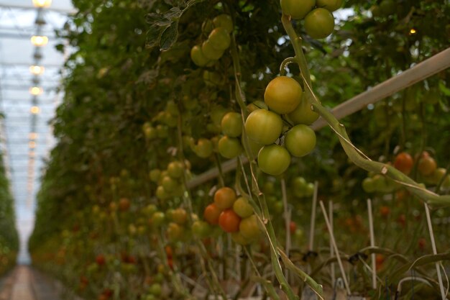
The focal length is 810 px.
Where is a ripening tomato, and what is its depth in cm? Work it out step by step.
Position in the image: (282, 94)
Edges: (268, 106), (297, 83)
Apparent size = √((297 − 268)² + (106 − 83)²) = 37 px
True size ≈ 6.4 cm
Depth = focal length × true size ÷ apparent size = 810 × 6.4 ÷ 37 = 140.1 cm
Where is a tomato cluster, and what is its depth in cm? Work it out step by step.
Position in the image: (275, 125)
Edges: (274, 175), (289, 77)
Apparent size = √((289 − 274)² + (175 − 77)²) = 99 px
True size ≈ 17.1 cm
Depth = focal length × true size ÷ apparent size = 810 × 17.1 ÷ 99 = 139.9 cm
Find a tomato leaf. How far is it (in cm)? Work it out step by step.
Position in the image: (169, 37)
Edges: (162, 50), (177, 21)
Apparent size = √((177 − 162)² + (50 − 21)²) = 33 px
True size ≈ 6.3 cm
Depth = focal length × true size ÷ apparent size = 810 × 6.3 ÷ 33 = 154.6 cm
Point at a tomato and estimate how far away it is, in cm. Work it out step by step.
Position in the image: (263, 126)
Edges: (245, 122), (281, 130)
Apparent size = √((281 − 245)² + (130 − 122)²) = 37 px
True size ≈ 6.3 cm
Depth = focal length × true size ÷ apparent size = 810 × 6.3 ÷ 37 = 137.9 cm
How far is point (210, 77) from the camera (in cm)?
201.7
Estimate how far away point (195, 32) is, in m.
1.998
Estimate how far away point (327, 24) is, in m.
1.411
